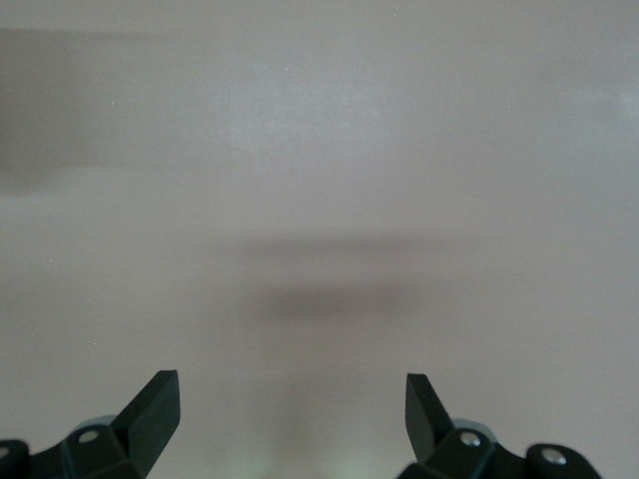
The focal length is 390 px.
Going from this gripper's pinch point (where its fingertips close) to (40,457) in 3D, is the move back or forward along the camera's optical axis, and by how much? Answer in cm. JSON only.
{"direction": "back", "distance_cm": 6.0}

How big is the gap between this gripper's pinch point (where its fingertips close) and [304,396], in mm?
481

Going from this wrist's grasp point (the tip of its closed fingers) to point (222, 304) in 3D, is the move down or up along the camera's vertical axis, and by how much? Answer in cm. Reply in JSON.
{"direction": "down", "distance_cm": 3.6}

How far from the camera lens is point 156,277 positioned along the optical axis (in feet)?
1.87

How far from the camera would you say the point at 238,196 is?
551 mm

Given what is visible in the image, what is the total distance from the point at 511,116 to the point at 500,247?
0.19 metres

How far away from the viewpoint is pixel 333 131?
537 millimetres

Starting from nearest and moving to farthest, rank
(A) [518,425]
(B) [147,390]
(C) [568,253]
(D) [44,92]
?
1. (B) [147,390]
2. (D) [44,92]
3. (C) [568,253]
4. (A) [518,425]

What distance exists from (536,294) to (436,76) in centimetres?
35.6

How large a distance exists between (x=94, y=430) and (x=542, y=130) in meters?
0.61

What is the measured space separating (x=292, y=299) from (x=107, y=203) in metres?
0.30

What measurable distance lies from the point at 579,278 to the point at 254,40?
58.5 cm

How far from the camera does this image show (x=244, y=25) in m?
0.51

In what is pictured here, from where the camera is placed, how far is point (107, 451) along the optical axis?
98 millimetres

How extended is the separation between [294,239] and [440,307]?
24.5 cm

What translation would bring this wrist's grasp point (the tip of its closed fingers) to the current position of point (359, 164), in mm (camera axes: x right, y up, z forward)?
(64, 168, 382)

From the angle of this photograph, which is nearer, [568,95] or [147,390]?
[147,390]

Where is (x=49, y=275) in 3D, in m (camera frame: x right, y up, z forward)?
(-0.404, -0.052, 0.568)

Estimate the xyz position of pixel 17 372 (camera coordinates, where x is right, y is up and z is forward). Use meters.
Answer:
(-0.472, -0.204, 0.593)

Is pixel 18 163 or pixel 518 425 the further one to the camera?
pixel 518 425

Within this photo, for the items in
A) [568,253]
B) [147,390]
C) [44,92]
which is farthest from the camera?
[568,253]

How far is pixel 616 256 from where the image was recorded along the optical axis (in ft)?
1.89

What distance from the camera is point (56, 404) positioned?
23.75 inches

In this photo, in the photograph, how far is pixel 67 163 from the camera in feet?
1.77

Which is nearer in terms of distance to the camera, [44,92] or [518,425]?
[44,92]

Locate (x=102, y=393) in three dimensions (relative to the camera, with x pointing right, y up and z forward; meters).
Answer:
(-0.345, -0.240, 0.601)

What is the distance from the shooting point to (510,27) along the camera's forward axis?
1.694 ft
